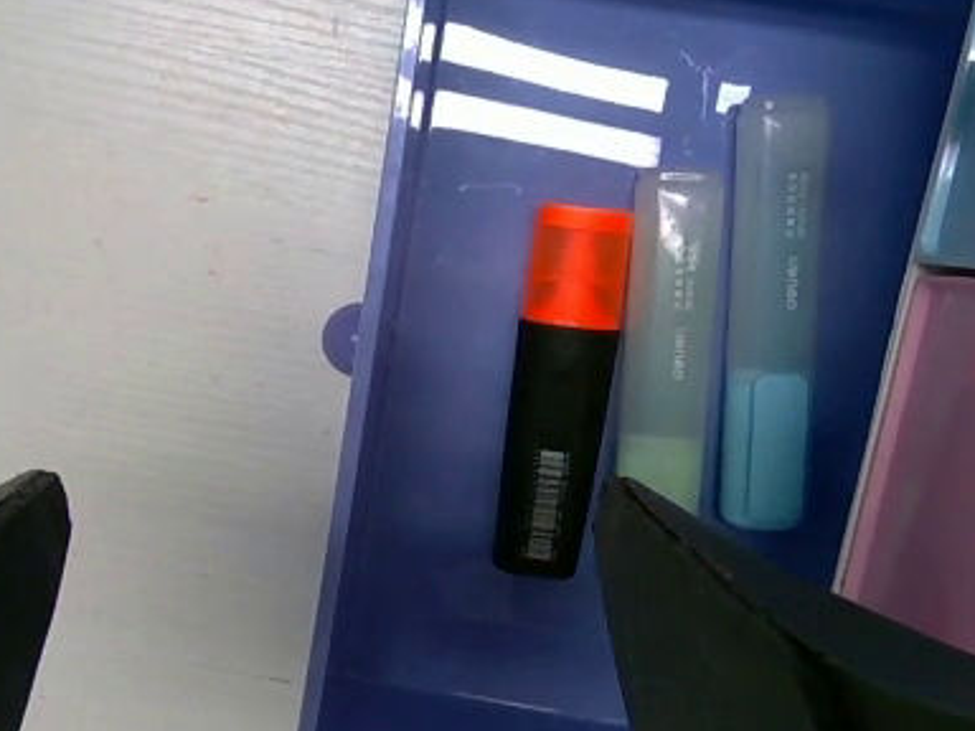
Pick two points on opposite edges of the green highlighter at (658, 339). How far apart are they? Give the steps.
Physical size ≈ 2.7 cm
Edge pixels: (623, 337), (717, 343)
Size in the image = √((717 − 623)² + (343 − 337)²) = 94 px
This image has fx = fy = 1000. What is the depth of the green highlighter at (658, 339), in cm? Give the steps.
Depth = focal length × physical size ÷ size in the image = 1000 × 2.7 ÷ 94 = 28.7 cm
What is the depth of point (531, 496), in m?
0.279
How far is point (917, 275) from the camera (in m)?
0.201
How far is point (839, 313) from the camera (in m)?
0.281
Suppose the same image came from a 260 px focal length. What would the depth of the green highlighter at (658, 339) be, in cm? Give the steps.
Depth = focal length × physical size ÷ size in the image = 260 × 2.7 ÷ 94 = 7.5 cm
